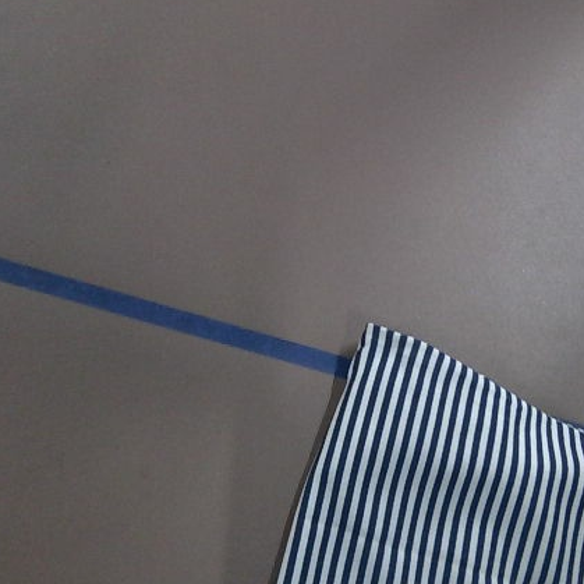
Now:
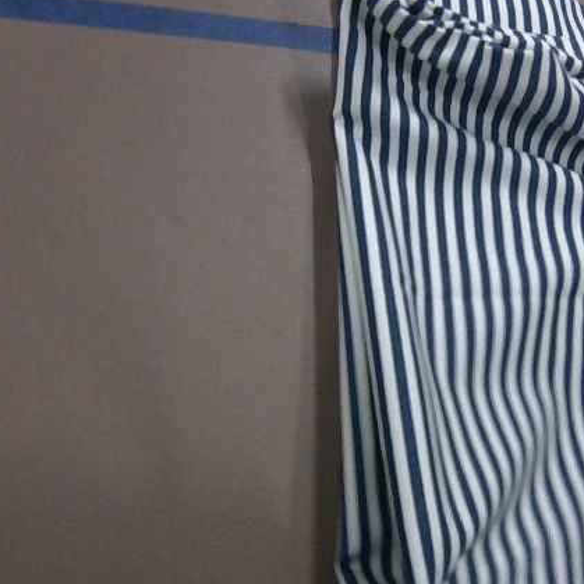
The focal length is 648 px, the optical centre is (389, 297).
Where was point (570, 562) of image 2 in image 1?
out of view
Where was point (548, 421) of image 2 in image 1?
out of view
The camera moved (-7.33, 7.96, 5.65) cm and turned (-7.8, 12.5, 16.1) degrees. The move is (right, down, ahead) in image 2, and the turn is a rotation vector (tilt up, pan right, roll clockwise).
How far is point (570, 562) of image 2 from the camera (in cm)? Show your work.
In image 1: out of view, so can't triangulate
Depth by eye ≈ 21.6 cm
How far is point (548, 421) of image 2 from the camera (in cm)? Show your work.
In image 1: out of view, so can't triangulate
Depth by eye ≈ 22.7 cm
